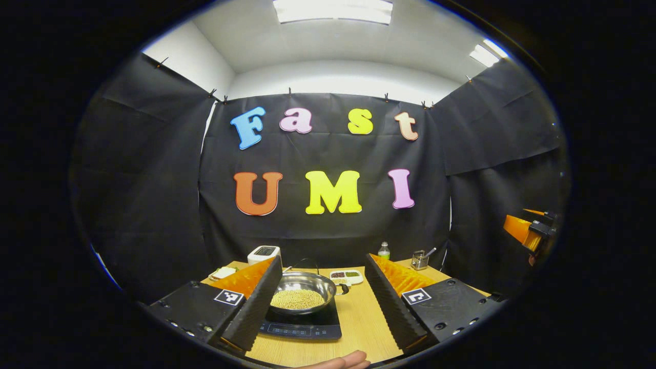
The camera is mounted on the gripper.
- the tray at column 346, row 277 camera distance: 65.1 cm
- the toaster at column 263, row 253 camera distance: 65.4 cm
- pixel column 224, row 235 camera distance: 83.9 cm
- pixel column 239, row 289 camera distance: 7.3 cm
